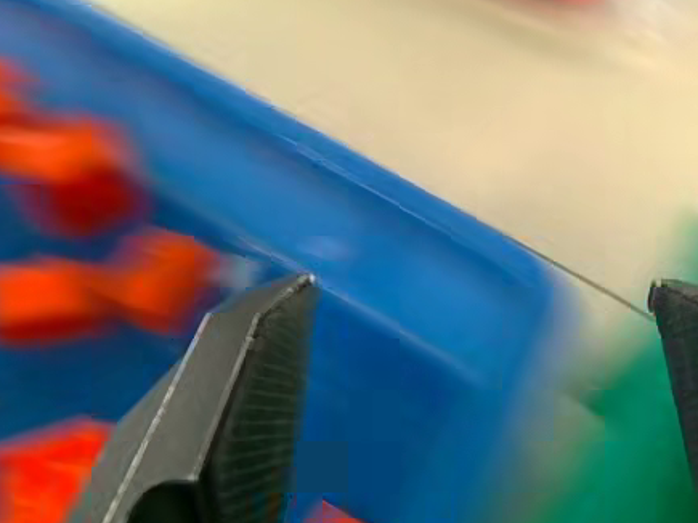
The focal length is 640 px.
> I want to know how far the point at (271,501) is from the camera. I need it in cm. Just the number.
7.5
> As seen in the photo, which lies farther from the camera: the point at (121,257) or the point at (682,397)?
point at (121,257)
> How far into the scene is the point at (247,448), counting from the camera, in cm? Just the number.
6.7
